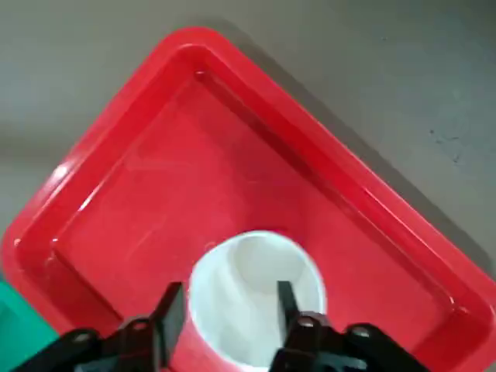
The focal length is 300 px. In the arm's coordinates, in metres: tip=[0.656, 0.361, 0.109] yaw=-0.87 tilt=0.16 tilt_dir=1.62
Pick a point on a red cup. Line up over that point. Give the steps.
Red cup: pixel (248, 259)
Going straight down, the gripper lands at: (247, 263)
Error right in the image ≈ 0.000 m
Error up in the image ≈ 0.003 m
Image right, in the arm's axes = (cos(yaw), sin(yaw)) = (cos(-0.87), sin(-0.87)) = (0.645, -0.764)
Image up, in the arm's axes = (-sin(yaw), cos(yaw)) = (0.764, 0.645)
Move = error right × image right + error up × image up = 0.000 × (0.645, -0.764) + 0.003 × (0.764, 0.645) = (0.002, 0.002) m
New position = tip + move = (0.656, 0.361) + (0.002, 0.002) = (0.658, 0.363) m
Distance to move = √(0.002² + 0.002²) = 0.003 m
Lined up already (within 0.02 m)? 0.003 < 0.02, so yes
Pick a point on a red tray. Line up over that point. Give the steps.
Red tray: pixel (163, 187)
Going straight down, the gripper lands at: (247, 263)
Error right in the image ≈ -0.079 m
Error up in the image ≈ 0.054 m
Image right, in the arm's axes = (cos(yaw), sin(yaw)) = (cos(-0.87), sin(-0.87)) = (0.645, -0.764)
Image up, in the arm's axes = (-sin(yaw), cos(yaw)) = (0.764, 0.645)
Move = error right × image right + error up × image up = -0.079 × (0.645, -0.764) + 0.054 × (0.764, 0.645) = (-0.010, 0.095) m
New position = tip + move = (0.656, 0.361) + (-0.010, 0.095) = (0.646, 0.456) m
Distance to move = √((-0.010)² + 0.095²) = 0.096 m
Lined up already (within 0.02 m)? 0.096 ≥ 0.02, so no
